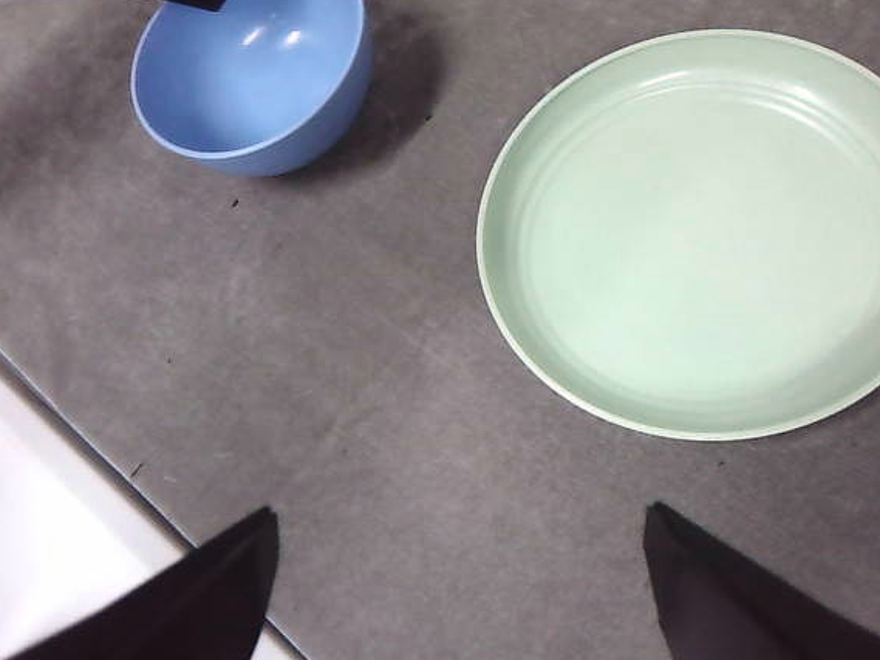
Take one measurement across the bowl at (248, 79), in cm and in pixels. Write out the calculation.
Real size ~ 12.6 cm
Edges: (130, 85), (367, 85)
Apparent size = 367 - 130 = 237 px
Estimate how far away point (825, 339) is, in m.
0.302
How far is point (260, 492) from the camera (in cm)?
34.4
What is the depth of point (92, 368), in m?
0.391
